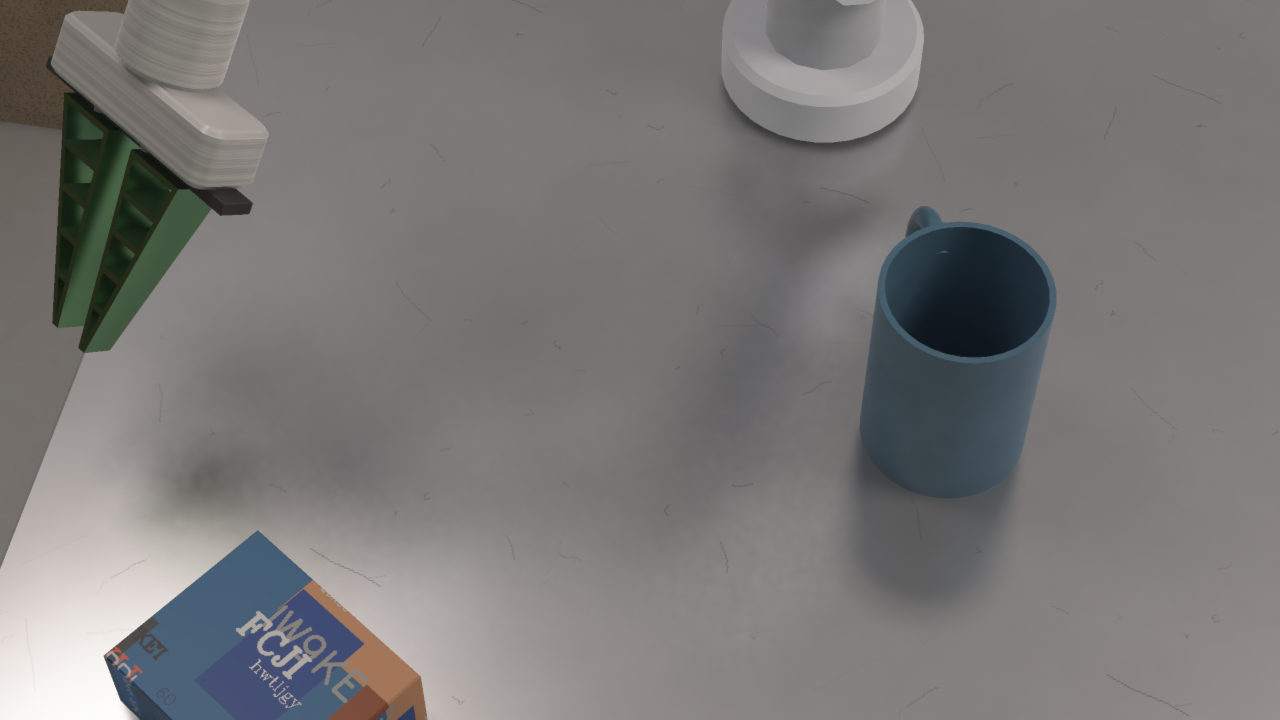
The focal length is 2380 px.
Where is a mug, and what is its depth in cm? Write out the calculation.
Pixel: (942, 397)
Opposite edges: (920, 493), (983, 224)
Span in pixels = √((983 - 920)² + (493 - 224)²) = 276 px
Actual span ≈ 12.9 cm
Depth = focal length × actual span / span in pixels = 2380 × 12.9 / 276 = 111.2 cm
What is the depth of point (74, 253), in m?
1.03
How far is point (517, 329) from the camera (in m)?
1.15
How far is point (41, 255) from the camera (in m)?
2.19
